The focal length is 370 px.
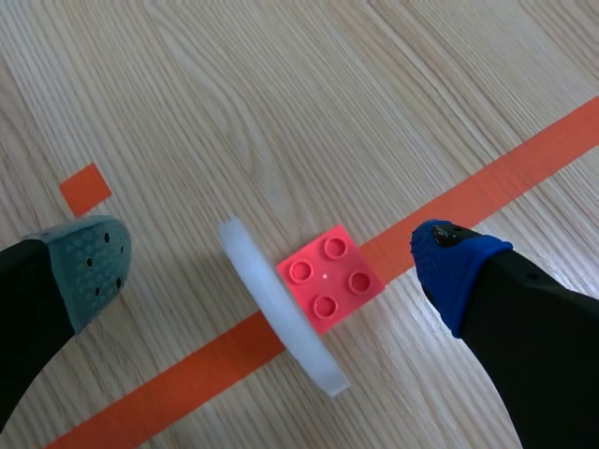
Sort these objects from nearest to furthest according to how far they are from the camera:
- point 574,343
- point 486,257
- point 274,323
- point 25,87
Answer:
point 574,343 → point 486,257 → point 274,323 → point 25,87

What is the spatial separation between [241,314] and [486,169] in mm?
133

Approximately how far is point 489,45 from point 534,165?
0.227ft

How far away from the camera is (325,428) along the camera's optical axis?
149 mm

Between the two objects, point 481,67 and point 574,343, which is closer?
point 574,343

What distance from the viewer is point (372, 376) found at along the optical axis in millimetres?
153

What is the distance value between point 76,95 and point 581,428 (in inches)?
9.03

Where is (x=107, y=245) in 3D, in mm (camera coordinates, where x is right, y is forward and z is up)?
(-56, 104, -7)

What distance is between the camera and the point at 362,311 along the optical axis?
0.524ft

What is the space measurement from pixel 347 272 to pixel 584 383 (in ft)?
0.342

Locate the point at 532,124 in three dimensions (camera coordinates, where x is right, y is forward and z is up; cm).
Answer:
(11.3, 18.0, 4.9)

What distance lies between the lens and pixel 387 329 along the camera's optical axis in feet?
0.517

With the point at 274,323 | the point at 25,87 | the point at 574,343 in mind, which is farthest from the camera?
the point at 25,87

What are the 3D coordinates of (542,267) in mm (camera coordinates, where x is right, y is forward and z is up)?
(107, 163, -20)

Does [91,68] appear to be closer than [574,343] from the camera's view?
No

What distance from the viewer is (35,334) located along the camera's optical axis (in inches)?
3.27

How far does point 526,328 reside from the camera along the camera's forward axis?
0.238ft

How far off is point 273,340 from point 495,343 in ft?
0.316

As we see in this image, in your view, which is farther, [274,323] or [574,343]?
[274,323]

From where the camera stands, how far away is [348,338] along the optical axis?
157 mm

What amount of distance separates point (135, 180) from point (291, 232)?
7.9 cm

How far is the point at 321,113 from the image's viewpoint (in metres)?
0.182

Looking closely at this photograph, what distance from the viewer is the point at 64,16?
198 mm
